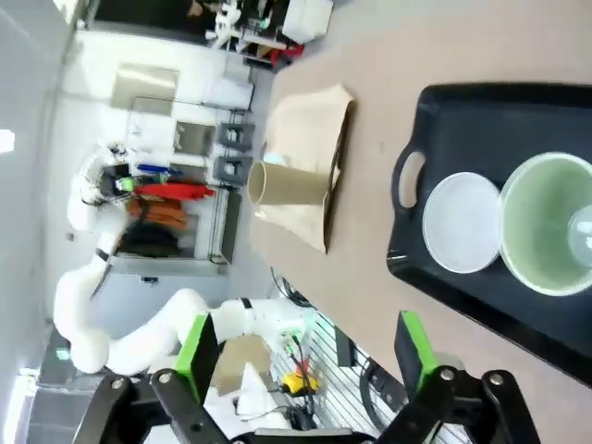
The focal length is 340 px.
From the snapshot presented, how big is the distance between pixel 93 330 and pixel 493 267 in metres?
1.029

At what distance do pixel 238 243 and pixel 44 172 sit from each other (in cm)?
278.8

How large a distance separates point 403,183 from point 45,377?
173.93 inches

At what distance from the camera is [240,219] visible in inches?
155.59

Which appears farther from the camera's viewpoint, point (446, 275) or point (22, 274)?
point (22, 274)

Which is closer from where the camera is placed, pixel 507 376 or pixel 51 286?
pixel 507 376

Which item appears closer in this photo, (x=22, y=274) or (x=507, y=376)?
(x=507, y=376)

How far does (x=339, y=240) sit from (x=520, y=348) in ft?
1.331

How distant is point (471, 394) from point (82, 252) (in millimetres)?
4855

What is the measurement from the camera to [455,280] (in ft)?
1.347

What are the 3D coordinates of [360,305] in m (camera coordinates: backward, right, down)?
(-0.586, 0.108, 0.135)

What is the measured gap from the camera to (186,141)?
13.415 feet

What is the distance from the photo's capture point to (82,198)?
29.16 inches

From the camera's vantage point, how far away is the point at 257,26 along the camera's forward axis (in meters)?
2.644

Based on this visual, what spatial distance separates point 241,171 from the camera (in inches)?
152.58

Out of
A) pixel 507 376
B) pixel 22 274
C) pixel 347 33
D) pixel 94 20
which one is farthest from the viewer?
pixel 94 20

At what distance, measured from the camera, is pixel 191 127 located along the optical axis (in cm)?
406.6

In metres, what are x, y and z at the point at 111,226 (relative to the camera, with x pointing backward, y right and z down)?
(-0.843, -0.532, -0.013)

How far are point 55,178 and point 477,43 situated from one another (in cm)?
467.0

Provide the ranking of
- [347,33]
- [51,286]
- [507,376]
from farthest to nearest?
[51,286] → [347,33] → [507,376]

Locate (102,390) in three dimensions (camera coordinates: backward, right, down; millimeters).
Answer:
(-82, -61, 49)

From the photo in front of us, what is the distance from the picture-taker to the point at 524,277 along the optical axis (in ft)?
0.599

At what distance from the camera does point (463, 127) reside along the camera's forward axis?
1.329ft
